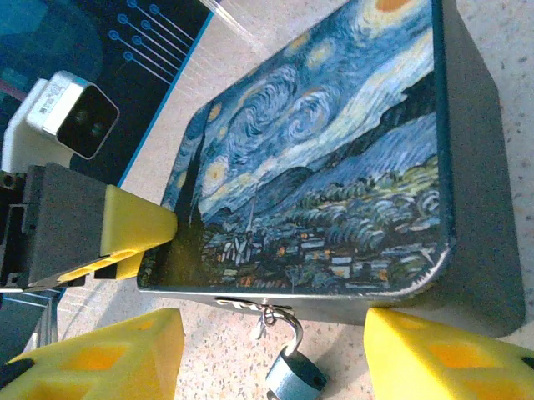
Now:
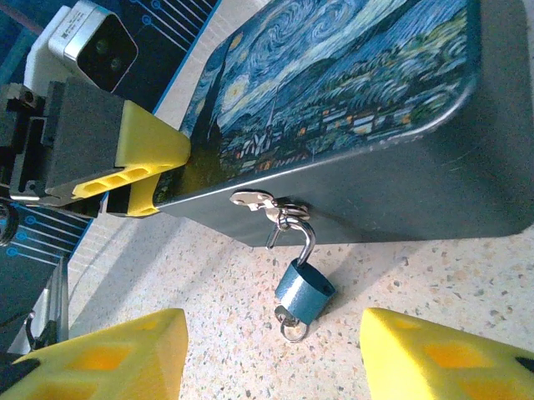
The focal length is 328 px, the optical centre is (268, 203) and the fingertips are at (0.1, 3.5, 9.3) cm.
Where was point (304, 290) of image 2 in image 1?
[295, 382]
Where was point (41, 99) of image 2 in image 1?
[20, 179]
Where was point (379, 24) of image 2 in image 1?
[353, 143]
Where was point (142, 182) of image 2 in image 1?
[128, 258]
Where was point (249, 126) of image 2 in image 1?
[230, 224]
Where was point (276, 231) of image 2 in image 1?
[261, 328]
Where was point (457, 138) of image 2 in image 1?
[439, 297]
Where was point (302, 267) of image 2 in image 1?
[291, 359]
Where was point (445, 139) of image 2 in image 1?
[424, 301]
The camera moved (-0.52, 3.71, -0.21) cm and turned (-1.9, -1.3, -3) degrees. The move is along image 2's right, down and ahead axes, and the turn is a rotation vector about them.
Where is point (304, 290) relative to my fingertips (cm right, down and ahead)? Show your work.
Match in image 1: (295, 382)
Lens distortion: small
With the camera's turn undone = (295, 382) rotated by (1.9, 1.3, 3) degrees = (293, 370)
Disparity in y = 370 - 290 = 80 px
Pixels from centre = 370 - 203 = 167 px
Depth = (focal length * move down - pixels from centre * move ahead) / disparity = (328 * 3.71 - 167 * (-0.21)) / 80 = (1216.88 - (-35.07)) / 80 = 1251.95 / 80 = 15.6 cm
Right of the camera = (x - centre x) * depth / focal length = (304 - 268) * 15.6 / 328 = 1.7 cm
Down from the camera = (y - centre y) * depth / focal length = (290 - 203) * 15.6 / 328 = 4.1 cm
From the fingertips = (right, down, depth) - fingertips = (1.7, 4.1, 15.6) - (0.1, 3.5, 9.3) = (1.6, 0.6, 6.3) cm
Between the fingers? no
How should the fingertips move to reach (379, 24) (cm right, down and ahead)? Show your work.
Match in image 1: (353, 143)
Lens distortion: small
With the camera's turn undone = (353, 143) rotated by (1.9, 1.3, 3) degrees = (365, 136)
Disparity in y = 136 - 24 = 112 px
Pixels from centre = 136 - 203 = -67 px
Depth = (focal length * move down - pixels from centre * move ahead) / disparity = (328 * 3.71 - (-67) * (-0.21)) / 112 = (1216.88 - 14.07) / 112 = 1202.81 / 112 = 10.7 cm
Right of the camera = (x - centre x) * depth / focal length = (379 - 268) * 10.7 / 328 = 3.6 cm
Down from the camera = (y - centre y) * depth / focal length = (24 - 203) * 10.7 / 328 = -5.8 cm
From the fingertips = (right, down, depth) - fingertips = (3.6, -5.8, 10.7) - (0.1, 3.5, 9.3) = (3.5, -9.3, 1.4) cm
Between the fingers? no
